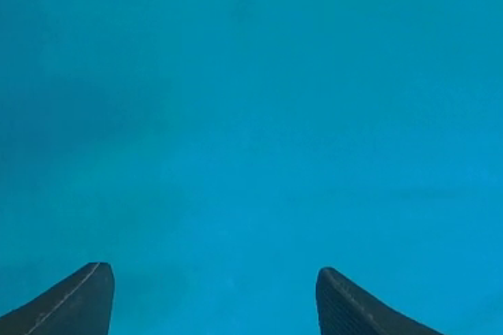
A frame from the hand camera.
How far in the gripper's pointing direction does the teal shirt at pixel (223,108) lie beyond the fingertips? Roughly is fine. 8cm
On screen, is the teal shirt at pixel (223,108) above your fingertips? yes
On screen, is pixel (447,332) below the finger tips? yes
